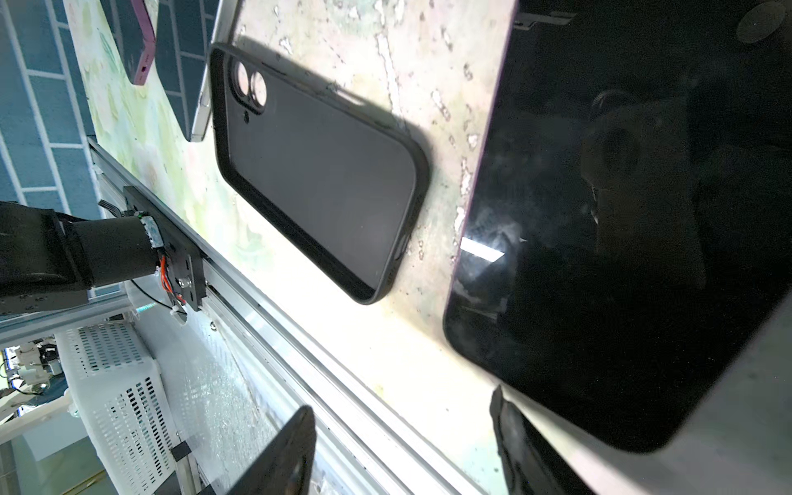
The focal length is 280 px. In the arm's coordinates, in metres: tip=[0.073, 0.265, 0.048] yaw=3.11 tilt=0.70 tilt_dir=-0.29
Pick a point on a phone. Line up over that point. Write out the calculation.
Phone: pixel (621, 257)
Spot straight below the gripper: (449, 364)
Error right in the picture ~ 0.049 m
Error up in the picture ~ 0.056 m
Picture right, in the arm's axes = (cos(yaw), sin(yaw)) = (cos(3.11), sin(3.11)) = (-1.000, 0.032)
Picture up, in the arm's axes = (-sin(yaw), cos(yaw)) = (-0.032, -1.000)
Move = error right * picture right + error up * picture up = 0.049 * (-1.000, 0.032) + 0.056 * (-0.032, -1.000) = (-0.051, -0.054) m
New position = tip + move = (0.073, 0.265) + (-0.051, -0.054) = (0.022, 0.211) m
Distance to move = sqrt((-0.051)**2 + (-0.054)**2) = 0.074 m
Already lined up (within 0.02 m)? 0.074 >= 0.02, so no
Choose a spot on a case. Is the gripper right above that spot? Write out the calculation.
Case: pixel (317, 179)
Spot straight below the gripper: (449, 364)
Error right in the picture ~ -0.072 m
Error up in the picture ~ 0.070 m
Picture right, in the arm's axes = (cos(yaw), sin(yaw)) = (cos(3.11), sin(3.11)) = (-1.000, 0.032)
Picture up, in the arm's axes = (-sin(yaw), cos(yaw)) = (-0.032, -1.000)
Move = error right * picture right + error up * picture up = -0.072 * (-1.000, 0.032) + 0.070 * (-0.032, -1.000) = (0.070, -0.072) m
New position = tip + move = (0.073, 0.265) + (0.070, -0.072) = (0.143, 0.193) m
Distance to move = sqrt(0.070**2 + (-0.072)**2) = 0.100 m
Lined up (within 0.02 m)? 0.100 >= 0.02, so no
